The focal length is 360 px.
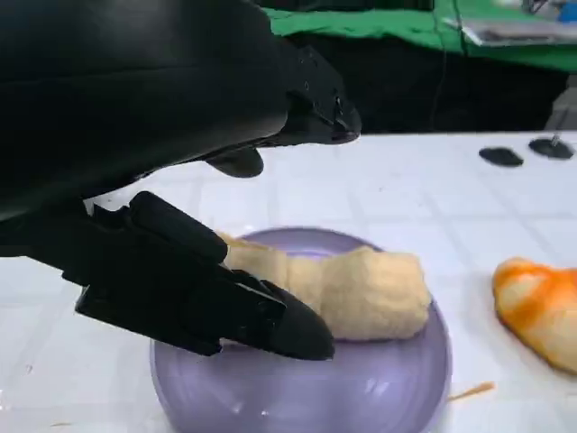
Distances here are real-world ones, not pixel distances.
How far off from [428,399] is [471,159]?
1.175 feet

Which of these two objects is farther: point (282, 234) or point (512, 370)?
point (282, 234)

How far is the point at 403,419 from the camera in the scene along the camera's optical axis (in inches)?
7.92

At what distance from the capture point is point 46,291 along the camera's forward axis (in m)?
0.291

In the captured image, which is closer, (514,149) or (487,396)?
(487,396)

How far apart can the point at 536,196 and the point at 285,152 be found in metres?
0.308

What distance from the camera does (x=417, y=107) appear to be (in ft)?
2.458

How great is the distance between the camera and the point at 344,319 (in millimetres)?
222

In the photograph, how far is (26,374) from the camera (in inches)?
9.23

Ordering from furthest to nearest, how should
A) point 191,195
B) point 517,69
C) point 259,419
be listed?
point 517,69 > point 191,195 > point 259,419

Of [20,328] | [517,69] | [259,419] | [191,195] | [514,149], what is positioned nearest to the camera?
[259,419]

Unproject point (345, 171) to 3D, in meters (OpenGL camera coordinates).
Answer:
(0.066, 0.058, -0.447)

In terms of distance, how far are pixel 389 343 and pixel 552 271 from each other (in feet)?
0.437

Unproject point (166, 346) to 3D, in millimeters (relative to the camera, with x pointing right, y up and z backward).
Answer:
(-82, -83, -227)

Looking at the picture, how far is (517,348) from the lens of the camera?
24.7cm

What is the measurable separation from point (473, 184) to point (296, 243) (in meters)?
0.244

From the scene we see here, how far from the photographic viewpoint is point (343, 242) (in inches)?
12.04

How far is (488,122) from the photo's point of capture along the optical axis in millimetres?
761

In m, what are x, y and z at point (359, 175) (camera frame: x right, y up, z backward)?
(0.081, 0.053, -0.440)

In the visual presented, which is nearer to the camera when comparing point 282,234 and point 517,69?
point 282,234

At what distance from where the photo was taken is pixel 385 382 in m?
0.224

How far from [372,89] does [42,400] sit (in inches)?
28.08

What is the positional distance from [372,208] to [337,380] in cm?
20.2
